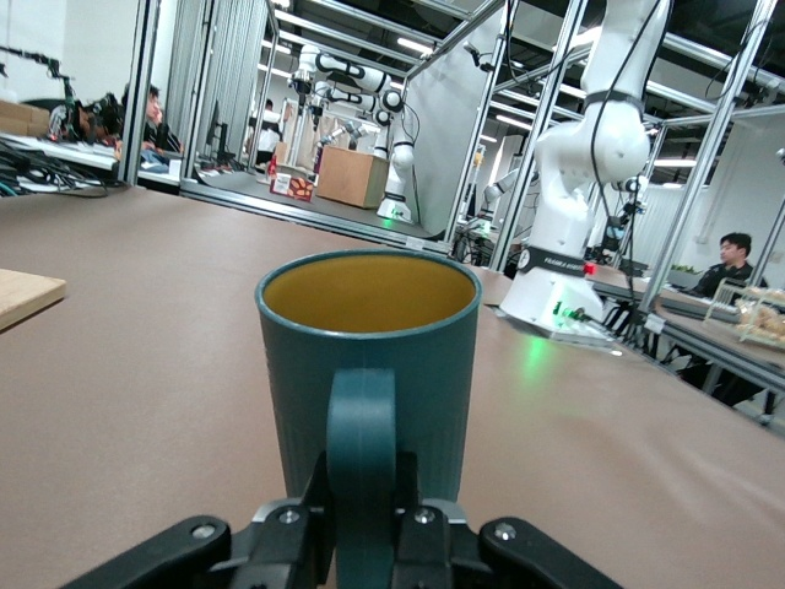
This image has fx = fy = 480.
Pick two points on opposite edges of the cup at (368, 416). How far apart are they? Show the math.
True size ≈ 6.4 cm
Edge pixels: (278, 431), (468, 401)
Size in the image = √((468 - 278)² + (431 - 401)²) = 192 px
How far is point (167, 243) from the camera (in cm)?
83.8
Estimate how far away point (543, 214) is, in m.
0.900
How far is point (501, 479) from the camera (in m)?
0.363
